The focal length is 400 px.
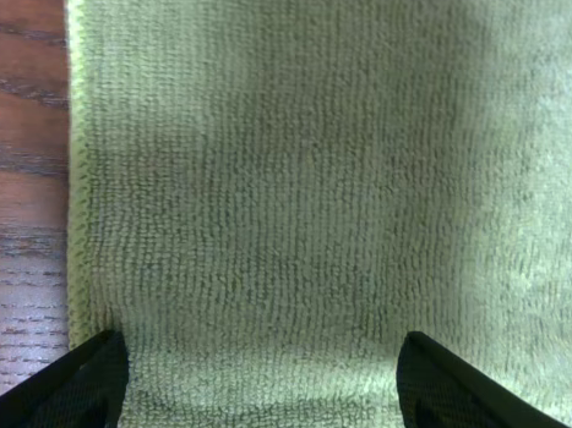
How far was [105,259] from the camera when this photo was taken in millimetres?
91

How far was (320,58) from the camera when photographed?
0.10 m

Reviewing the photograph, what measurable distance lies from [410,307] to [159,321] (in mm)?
65

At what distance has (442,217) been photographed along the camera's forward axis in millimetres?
107

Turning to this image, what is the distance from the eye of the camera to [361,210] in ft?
0.34

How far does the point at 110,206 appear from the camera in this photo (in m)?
0.09

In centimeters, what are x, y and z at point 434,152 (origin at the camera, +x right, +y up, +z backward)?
(3.8, 1.6, -10.4)

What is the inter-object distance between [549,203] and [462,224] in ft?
0.09

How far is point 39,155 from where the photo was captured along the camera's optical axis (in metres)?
0.09

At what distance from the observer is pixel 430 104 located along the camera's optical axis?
0.336ft

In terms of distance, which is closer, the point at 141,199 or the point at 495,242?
the point at 141,199

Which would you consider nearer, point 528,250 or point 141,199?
point 141,199

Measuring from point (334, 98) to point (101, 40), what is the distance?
0.180ft

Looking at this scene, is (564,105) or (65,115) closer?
(65,115)

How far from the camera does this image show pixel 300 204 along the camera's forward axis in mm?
99

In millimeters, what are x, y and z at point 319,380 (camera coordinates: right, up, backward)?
(9, -44, -105)

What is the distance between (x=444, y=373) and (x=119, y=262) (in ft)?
0.24

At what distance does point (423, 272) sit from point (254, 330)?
0.155ft

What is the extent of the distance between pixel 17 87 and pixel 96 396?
0.223 ft

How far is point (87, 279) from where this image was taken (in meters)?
0.09

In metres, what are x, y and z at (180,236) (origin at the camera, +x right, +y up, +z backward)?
(-0.025, -0.005, -0.094)
